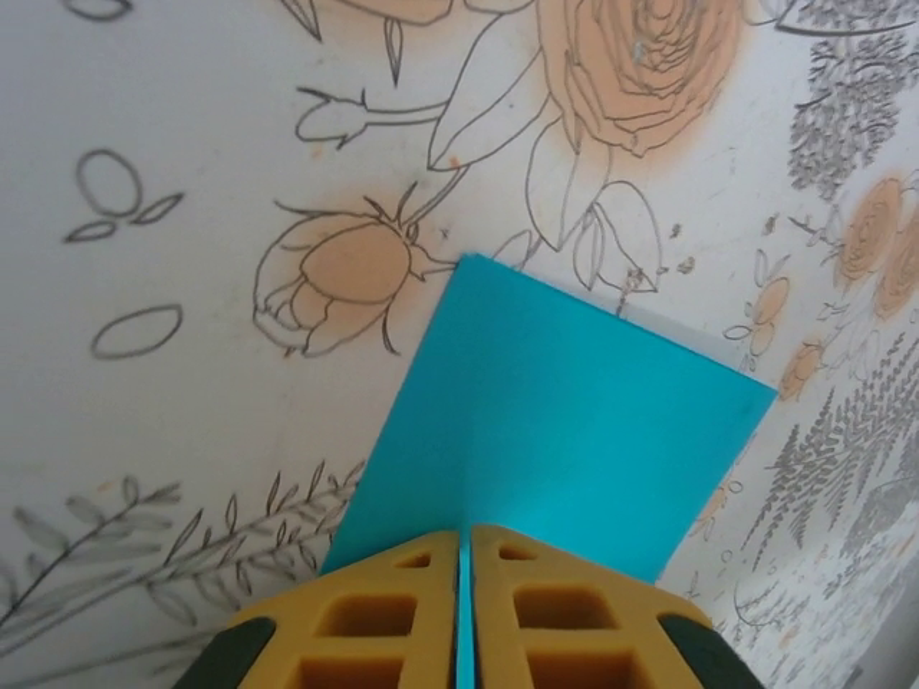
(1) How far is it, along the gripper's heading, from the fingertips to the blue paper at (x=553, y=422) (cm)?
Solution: 1.1 centimetres
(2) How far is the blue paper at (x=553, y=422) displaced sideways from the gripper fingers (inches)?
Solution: 0.6 inches right
